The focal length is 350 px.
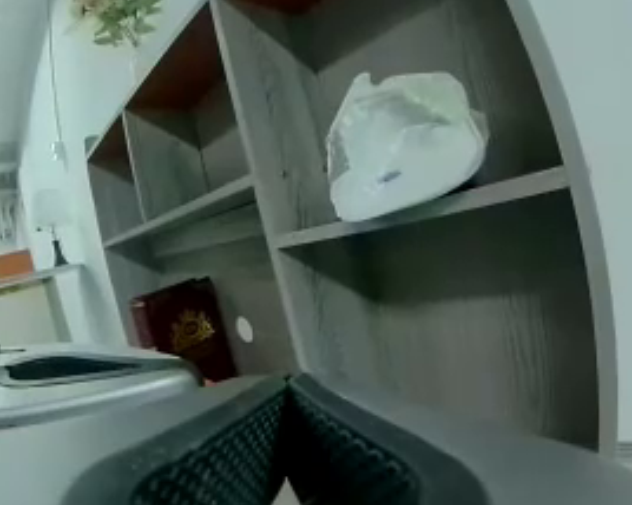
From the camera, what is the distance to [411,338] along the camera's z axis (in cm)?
41.5

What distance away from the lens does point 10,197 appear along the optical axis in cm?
389.4

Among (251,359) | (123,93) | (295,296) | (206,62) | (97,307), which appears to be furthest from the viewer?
(97,307)

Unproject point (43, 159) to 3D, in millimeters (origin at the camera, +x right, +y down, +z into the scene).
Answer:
(-1854, -596, 1986)

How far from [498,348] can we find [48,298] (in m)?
1.389

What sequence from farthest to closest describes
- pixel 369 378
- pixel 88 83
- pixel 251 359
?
pixel 88 83 > pixel 251 359 > pixel 369 378

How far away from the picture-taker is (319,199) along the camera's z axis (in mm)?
389

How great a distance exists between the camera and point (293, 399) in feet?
0.332

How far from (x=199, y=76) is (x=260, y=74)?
0.711 ft

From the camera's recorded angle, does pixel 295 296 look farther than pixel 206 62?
No

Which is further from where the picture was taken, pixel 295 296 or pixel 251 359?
pixel 251 359

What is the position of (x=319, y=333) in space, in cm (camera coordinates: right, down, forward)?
(0.4, 8.4, 36.7)

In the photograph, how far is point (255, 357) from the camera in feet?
2.162

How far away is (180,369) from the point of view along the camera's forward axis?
147 mm

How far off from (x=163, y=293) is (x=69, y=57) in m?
1.367

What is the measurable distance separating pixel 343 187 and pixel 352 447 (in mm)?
172

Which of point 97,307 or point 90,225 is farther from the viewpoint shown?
point 97,307

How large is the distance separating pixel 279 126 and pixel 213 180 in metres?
0.297

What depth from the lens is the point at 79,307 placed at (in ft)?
6.010

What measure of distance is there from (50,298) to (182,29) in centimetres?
119.3

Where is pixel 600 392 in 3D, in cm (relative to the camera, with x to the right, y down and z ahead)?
(16.9, 8.7, 17.9)

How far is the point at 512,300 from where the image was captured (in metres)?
0.328

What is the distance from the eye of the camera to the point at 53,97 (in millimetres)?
1526
